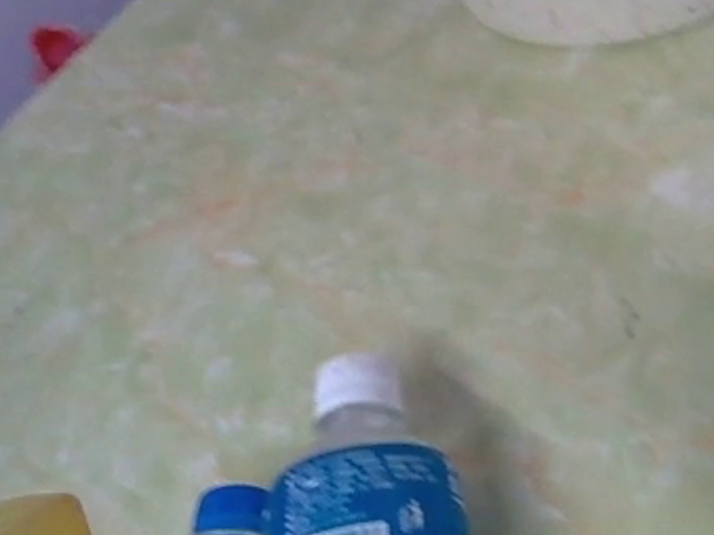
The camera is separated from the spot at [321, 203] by 419 millimetres.
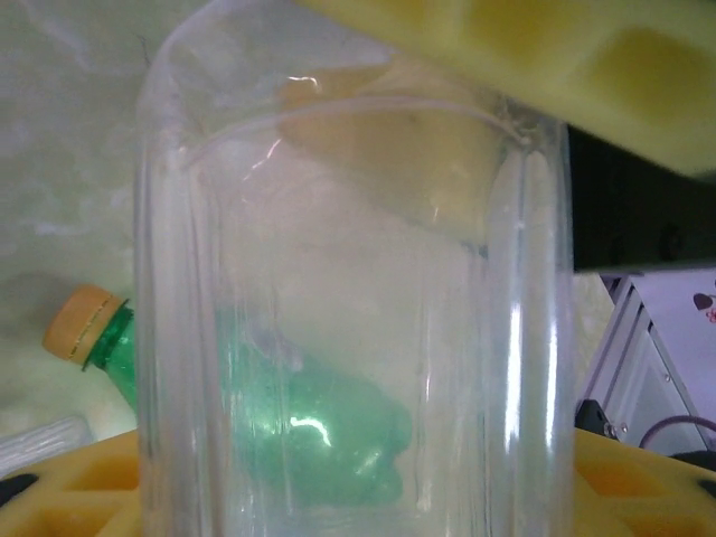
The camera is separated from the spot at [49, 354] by 181 millimetres.
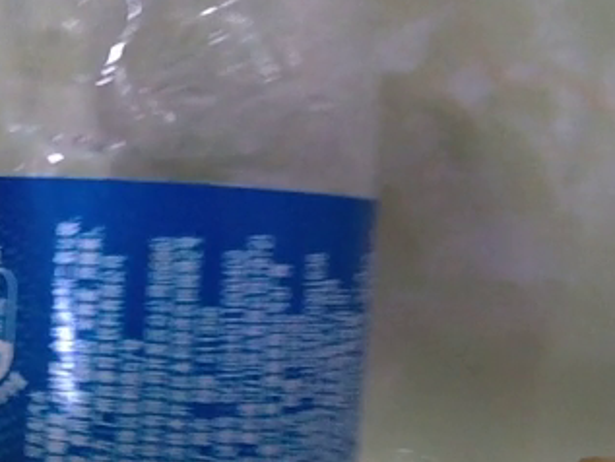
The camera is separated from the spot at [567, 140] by 127 millimetres.
